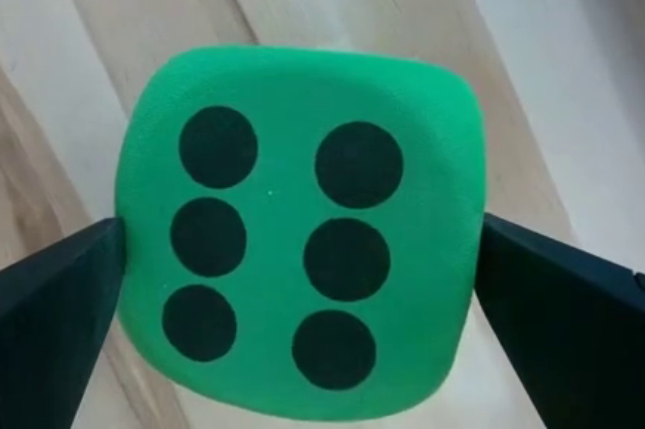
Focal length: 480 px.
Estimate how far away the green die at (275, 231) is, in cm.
10.0
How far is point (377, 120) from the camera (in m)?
0.10
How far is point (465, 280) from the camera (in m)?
0.10
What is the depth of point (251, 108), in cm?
9.9
